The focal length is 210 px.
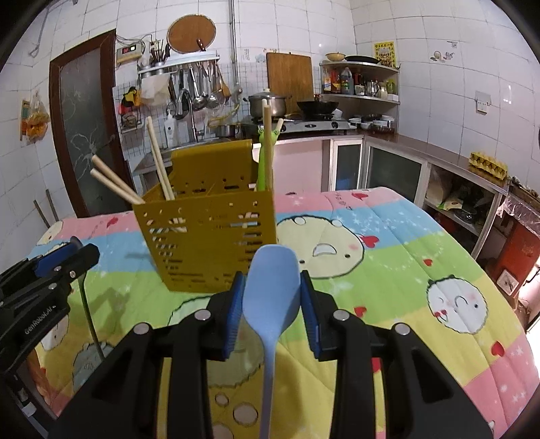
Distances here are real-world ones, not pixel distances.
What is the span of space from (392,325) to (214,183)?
264 mm

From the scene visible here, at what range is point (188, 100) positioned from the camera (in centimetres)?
113.2

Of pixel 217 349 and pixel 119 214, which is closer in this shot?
pixel 217 349

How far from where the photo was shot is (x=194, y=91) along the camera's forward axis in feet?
3.80

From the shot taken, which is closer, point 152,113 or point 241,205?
point 241,205

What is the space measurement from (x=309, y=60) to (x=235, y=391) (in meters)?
2.07

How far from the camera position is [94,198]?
1257 mm

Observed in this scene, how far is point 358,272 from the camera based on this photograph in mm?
244

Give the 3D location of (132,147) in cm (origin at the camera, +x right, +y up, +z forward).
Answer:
(-103.3, 55.1, 122.9)

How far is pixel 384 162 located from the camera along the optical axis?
1.26m

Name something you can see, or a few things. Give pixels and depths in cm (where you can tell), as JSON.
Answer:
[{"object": "pot", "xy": [270, 103]}, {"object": "light-blue spoon", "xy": [272, 287], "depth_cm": 10.6}, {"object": "cartoon-print quilt", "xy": [405, 270], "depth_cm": 23.0}, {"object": "yellow perforated utensil holder", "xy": [209, 236], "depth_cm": 20.2}]

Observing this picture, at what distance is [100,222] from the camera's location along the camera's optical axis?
410 millimetres

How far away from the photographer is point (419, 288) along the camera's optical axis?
19.9 centimetres

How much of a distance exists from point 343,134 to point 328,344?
1502 millimetres

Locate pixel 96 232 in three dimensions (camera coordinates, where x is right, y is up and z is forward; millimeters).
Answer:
(-419, -26, 369)

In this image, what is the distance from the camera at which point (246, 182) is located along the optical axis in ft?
0.83

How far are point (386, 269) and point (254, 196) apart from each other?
7.67 inches

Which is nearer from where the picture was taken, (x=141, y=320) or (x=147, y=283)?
(x=141, y=320)
